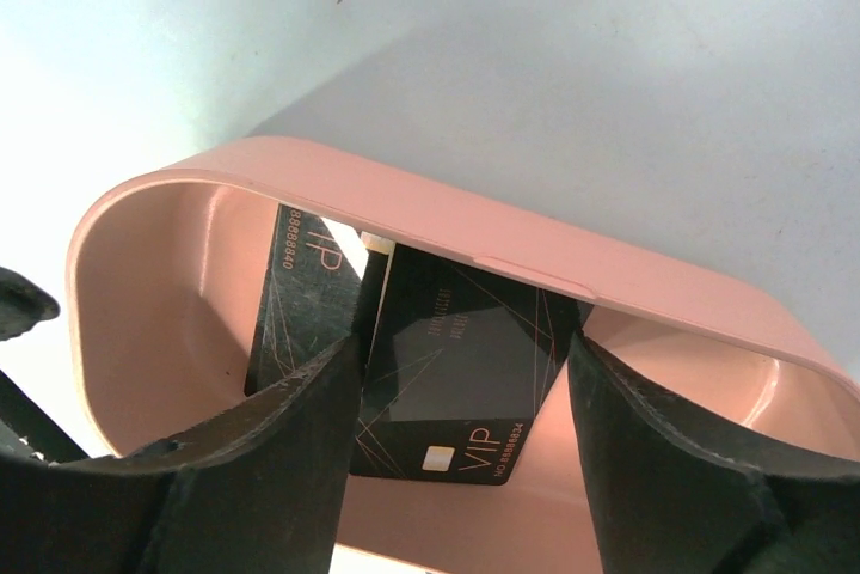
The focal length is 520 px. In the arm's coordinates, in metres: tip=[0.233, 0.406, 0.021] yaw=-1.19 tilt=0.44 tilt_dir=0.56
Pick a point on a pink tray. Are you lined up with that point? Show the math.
Pink tray: at (169, 254)
Going straight down, the gripper lands at: (464, 345)
Error right in the image ~ -0.080 m
Error up in the image ~ 0.028 m
Image right, in the arm's axes = (cos(yaw), sin(yaw)) = (cos(-1.19), sin(-1.19)) = (0.372, -0.928)
Image up, in the arm's axes = (-sin(yaw), cos(yaw)) = (0.928, 0.372)
Move = error right * image right + error up * image up = -0.080 * (0.372, -0.928) + 0.028 * (0.928, 0.372) = (-0.004, 0.085) m
Target = tip + move = (0.233, 0.406) + (-0.004, 0.085) = (0.229, 0.491) m
Distance to move = sqrt((-0.004)**2 + 0.085**2) = 0.085 m
Lined up (within 0.02 m)? 0.085 >= 0.02, so no
